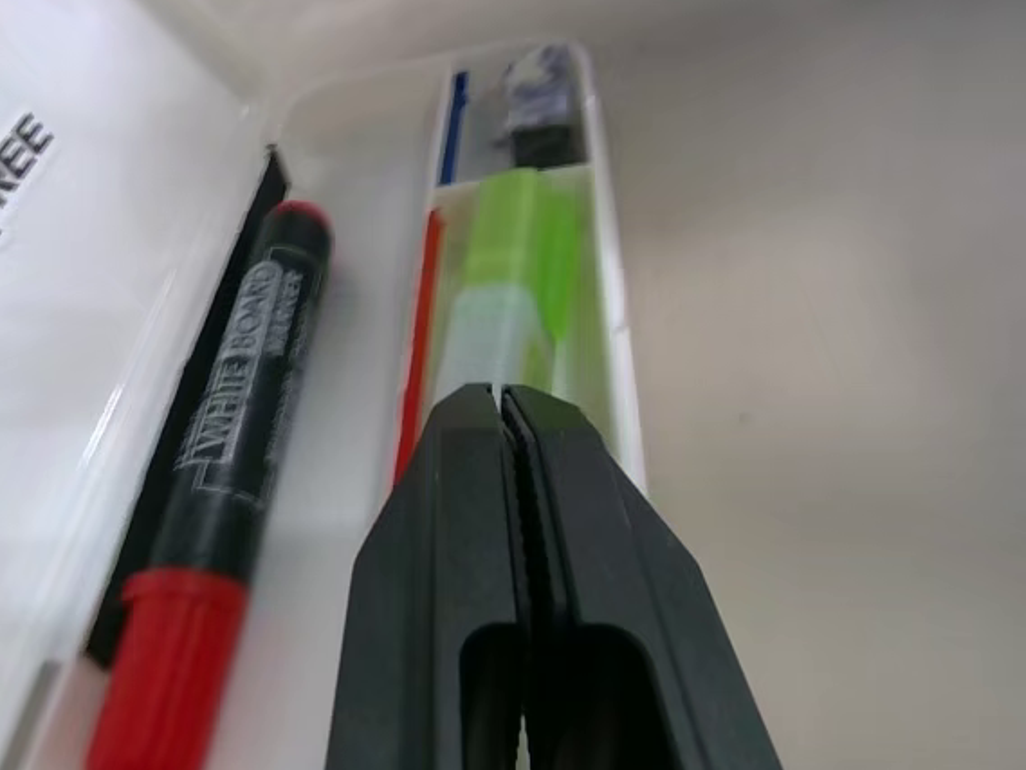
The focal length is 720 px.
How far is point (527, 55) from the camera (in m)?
0.19
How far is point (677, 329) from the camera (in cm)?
14.4
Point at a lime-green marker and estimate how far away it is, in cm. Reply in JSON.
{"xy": [509, 318], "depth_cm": 12.4}
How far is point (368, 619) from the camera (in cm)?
6.1
